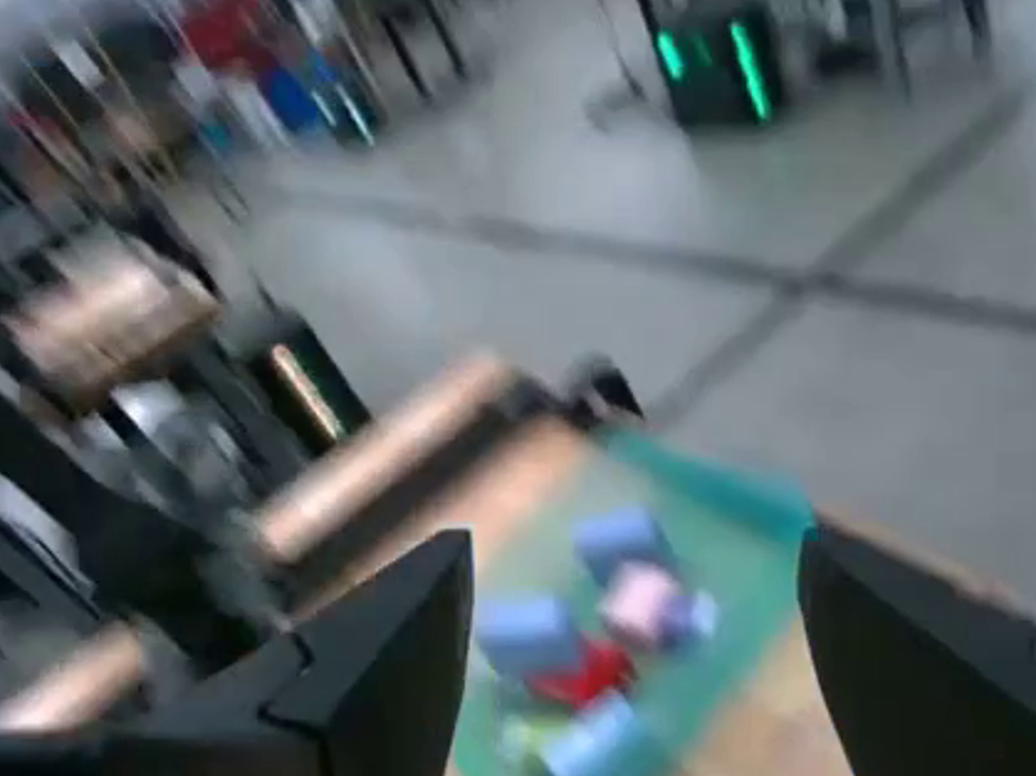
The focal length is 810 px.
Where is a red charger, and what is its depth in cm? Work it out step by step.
Position in the image: (577, 688)
Endpoints: (551, 700), (624, 653)
Size in the image = √((624 − 551)² + (700 − 653)²) = 87 px
True size ≈ 5.3 cm
Distance = focal length × true size ÷ size in the image = 810 × 5.3 ÷ 87 = 49.3 cm
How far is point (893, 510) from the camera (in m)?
1.620
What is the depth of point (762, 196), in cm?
291.2
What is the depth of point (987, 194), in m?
2.353
